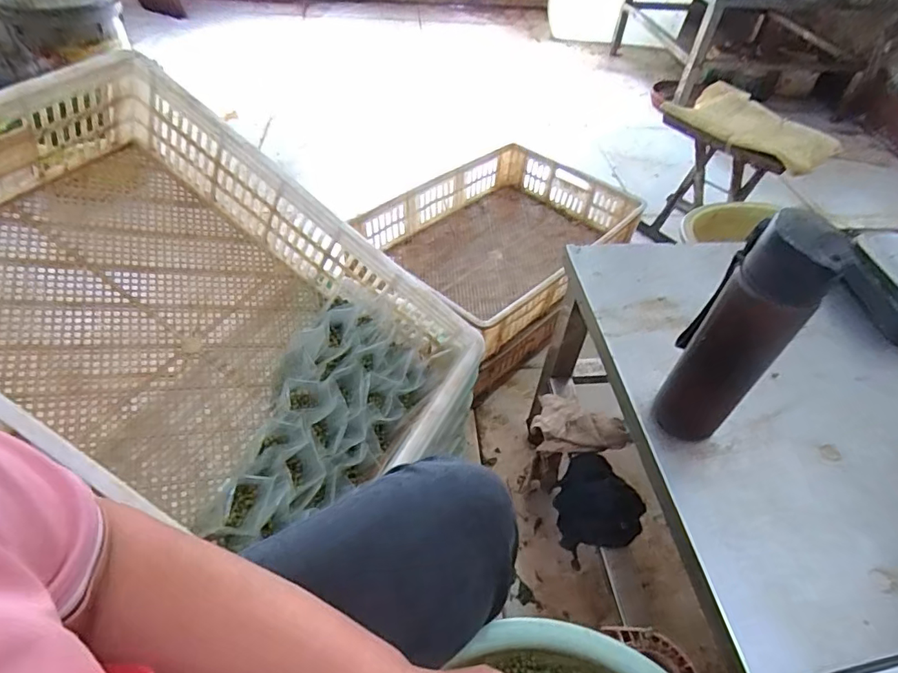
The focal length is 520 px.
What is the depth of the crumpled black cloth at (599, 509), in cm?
73.3
